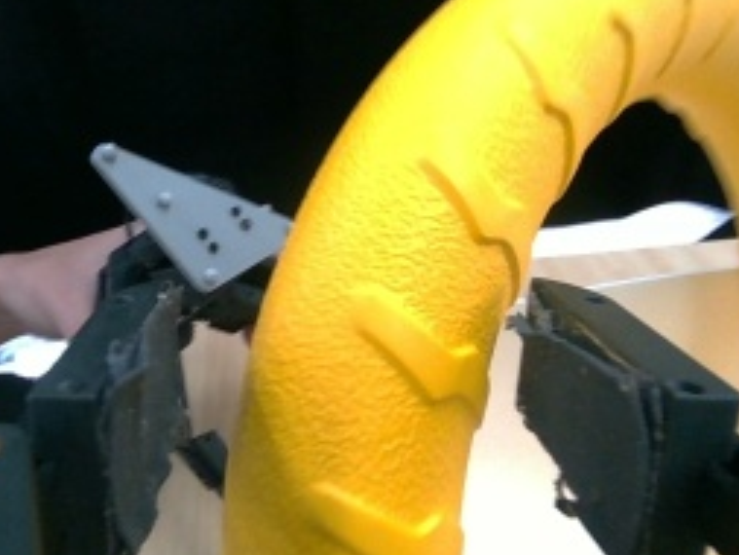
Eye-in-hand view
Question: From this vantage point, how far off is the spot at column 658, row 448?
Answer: 74 mm.

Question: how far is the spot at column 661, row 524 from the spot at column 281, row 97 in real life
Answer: 1178 mm.

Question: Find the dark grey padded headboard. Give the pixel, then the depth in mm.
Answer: This image doesn't seem to have a dark grey padded headboard in it.

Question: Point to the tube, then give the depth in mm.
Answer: column 381, row 378, 75 mm

